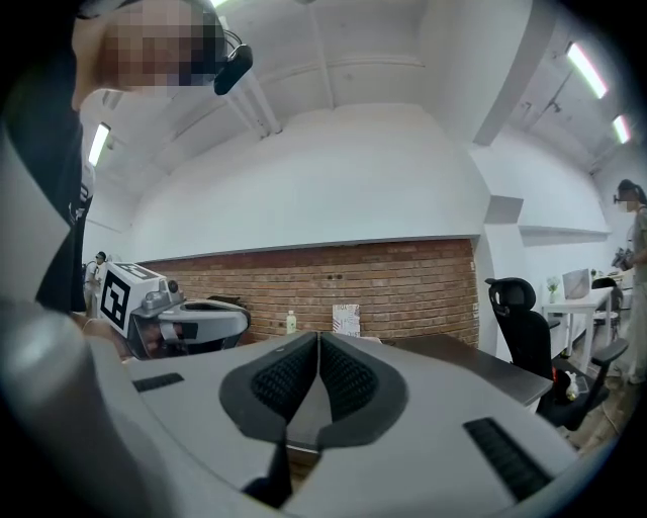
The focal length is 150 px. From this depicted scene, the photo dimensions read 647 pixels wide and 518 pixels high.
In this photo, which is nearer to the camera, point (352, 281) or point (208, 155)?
point (352, 281)

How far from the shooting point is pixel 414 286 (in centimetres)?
99.1

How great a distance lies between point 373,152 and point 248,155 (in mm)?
1360

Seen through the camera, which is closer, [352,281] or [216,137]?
[352,281]

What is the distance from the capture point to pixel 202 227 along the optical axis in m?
1.391

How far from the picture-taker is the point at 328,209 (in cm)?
109.6

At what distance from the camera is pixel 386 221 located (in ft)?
3.245

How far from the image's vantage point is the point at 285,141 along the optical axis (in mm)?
1383

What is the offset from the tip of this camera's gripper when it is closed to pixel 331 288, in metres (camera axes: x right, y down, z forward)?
(0.073, 0.169, 1.010)

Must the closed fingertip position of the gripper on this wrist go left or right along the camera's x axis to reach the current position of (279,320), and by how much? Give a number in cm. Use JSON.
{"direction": "left", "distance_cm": 33.1}

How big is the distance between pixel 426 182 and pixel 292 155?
3.938 feet

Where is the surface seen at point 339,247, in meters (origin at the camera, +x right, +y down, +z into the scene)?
(0.131, -0.086, 1.164)

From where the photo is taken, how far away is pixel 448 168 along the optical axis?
953 mm

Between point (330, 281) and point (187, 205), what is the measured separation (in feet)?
6.733

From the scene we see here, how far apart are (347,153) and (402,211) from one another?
71.3 centimetres

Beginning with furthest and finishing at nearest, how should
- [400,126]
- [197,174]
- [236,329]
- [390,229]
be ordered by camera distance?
1. [197,174]
2. [400,126]
3. [390,229]
4. [236,329]

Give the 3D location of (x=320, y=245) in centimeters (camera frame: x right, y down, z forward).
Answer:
(-0.8, -9.6, 110.4)

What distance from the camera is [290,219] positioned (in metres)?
1.150

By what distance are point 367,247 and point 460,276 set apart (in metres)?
0.763

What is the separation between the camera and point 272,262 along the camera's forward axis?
1265 mm

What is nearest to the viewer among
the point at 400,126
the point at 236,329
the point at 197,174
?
the point at 236,329

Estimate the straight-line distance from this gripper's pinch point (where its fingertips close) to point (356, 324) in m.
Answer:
0.944

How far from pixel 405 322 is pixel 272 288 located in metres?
1.048

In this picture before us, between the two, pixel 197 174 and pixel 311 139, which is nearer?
pixel 311 139

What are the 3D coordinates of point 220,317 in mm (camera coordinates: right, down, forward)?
(-109, 63, 143)

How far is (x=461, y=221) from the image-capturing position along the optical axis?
2.848 feet

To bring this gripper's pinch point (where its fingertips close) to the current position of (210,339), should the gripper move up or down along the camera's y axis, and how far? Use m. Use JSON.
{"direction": "down", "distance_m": 0.034}
